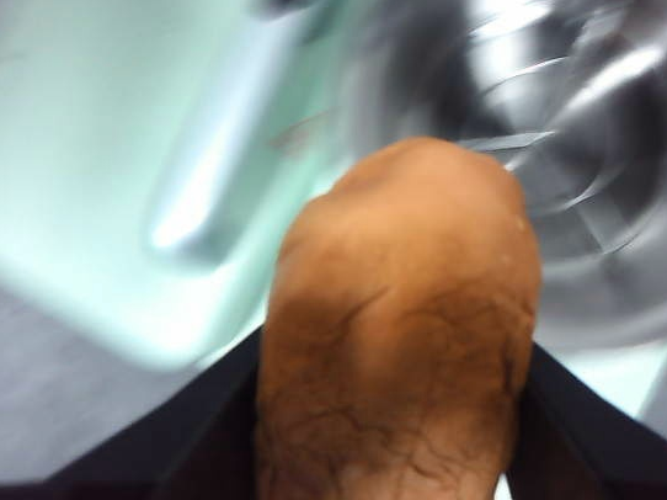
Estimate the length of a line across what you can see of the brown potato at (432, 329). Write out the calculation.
Physical size ≈ 4.3 cm
Opposite edges: (269, 309), (530, 342)
Size in the image = sqrt((530 - 269)^2 + (342 - 309)^2) = 263 px
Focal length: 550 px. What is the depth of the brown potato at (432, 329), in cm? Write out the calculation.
Depth = focal length * physical size / size in the image = 550 * 4.3 / 263 = 9.0 cm
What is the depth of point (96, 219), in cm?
25.9
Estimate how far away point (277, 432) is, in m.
0.085
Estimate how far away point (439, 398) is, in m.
0.085
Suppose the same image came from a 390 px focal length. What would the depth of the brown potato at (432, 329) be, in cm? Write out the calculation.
Depth = focal length * physical size / size in the image = 390 * 4.3 / 263 = 6.4 cm
